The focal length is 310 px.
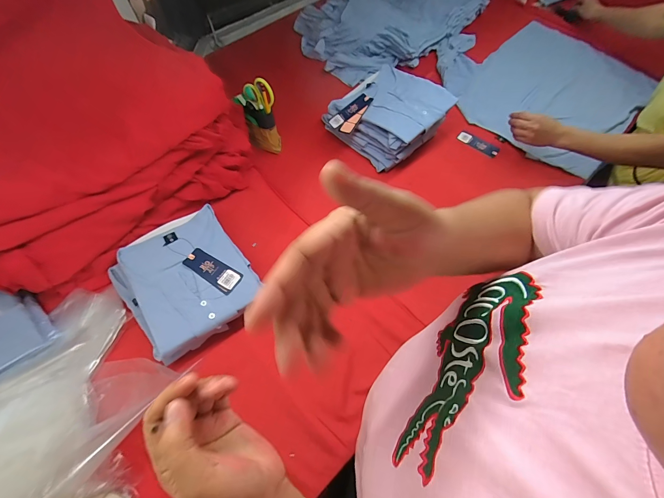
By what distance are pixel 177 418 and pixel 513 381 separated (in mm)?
249

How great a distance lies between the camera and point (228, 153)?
0.750 meters

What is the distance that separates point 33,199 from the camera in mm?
563

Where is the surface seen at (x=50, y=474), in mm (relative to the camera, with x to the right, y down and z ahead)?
(-421, 339, 471)

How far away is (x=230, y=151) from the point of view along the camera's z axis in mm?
751

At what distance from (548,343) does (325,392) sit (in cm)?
46.9

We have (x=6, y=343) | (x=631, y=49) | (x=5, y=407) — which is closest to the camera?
(x=5, y=407)

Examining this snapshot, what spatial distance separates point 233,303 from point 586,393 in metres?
0.551

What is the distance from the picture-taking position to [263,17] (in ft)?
4.622

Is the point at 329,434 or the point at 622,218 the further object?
the point at 329,434

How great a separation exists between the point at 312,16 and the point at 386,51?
0.298 meters

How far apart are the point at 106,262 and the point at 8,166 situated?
9.29 inches

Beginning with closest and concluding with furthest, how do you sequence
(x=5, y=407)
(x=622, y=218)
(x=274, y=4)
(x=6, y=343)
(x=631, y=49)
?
(x=622, y=218)
(x=5, y=407)
(x=6, y=343)
(x=631, y=49)
(x=274, y=4)

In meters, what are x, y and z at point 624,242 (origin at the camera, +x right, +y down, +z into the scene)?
(0.226, -0.005, 0.243)

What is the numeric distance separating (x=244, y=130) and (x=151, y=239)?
1.161 ft

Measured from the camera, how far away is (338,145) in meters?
0.913

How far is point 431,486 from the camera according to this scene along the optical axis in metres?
0.218

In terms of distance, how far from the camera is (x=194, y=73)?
2.037 ft

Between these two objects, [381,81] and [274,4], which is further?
[274,4]

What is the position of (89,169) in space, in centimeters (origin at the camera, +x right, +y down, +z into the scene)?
(-45.9, -15.1, 59.6)

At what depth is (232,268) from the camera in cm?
64.7

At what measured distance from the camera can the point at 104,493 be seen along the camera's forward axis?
505 mm
